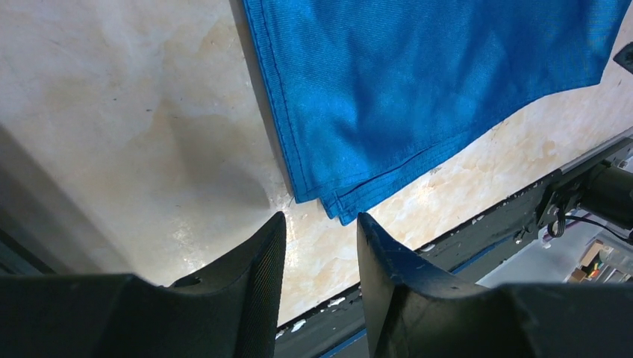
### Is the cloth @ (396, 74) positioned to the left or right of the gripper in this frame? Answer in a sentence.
In the photo, the cloth @ (396, 74) is found to the right of the gripper.

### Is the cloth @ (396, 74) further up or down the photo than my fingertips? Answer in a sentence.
In the photo, the cloth @ (396, 74) appears further up.

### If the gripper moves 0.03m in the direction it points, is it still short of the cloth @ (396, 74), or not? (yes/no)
Yes.

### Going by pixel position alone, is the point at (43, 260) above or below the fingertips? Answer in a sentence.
The point at (43, 260) appears below the fingertips in the picture.

